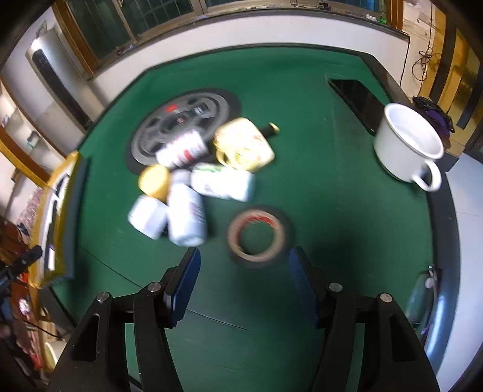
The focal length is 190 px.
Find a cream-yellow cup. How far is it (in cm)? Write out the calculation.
Position in the image: (244, 144)
Edges: (217, 160), (263, 134)
Apparent size = √((263 − 217)² + (160 − 134)²) = 53 px
Physical size ≈ 5.9 cm
Depth = focal length × physical size / apparent size = 190 × 5.9 / 53 = 21.2 cm
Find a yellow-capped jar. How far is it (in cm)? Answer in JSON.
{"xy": [154, 179], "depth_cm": 19.8}
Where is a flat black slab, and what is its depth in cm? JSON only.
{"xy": [356, 96], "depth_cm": 23.7}
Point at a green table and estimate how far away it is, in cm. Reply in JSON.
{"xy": [317, 150], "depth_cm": 21.1}
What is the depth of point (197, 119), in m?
0.281
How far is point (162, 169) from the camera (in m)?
0.201
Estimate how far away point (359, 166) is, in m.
0.190
